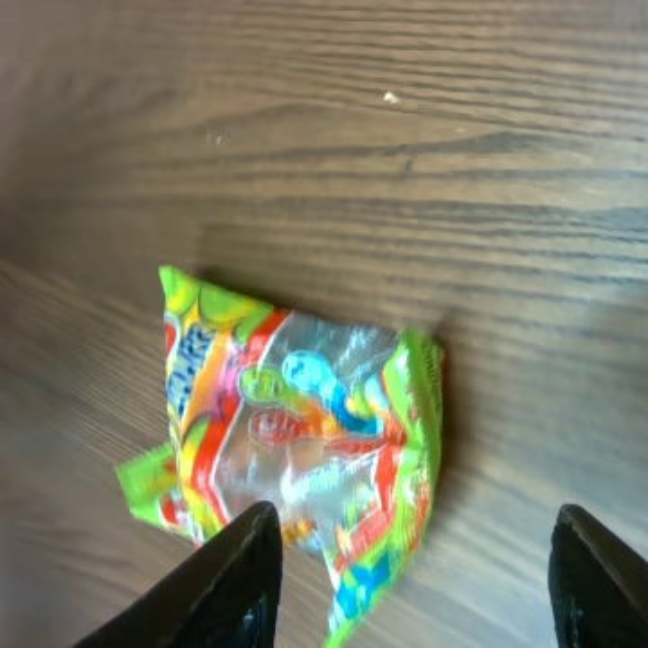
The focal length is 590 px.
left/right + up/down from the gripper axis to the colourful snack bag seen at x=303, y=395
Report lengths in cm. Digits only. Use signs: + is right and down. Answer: [-4.5, 5.5]
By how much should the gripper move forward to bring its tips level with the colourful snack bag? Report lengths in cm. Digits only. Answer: 13.2
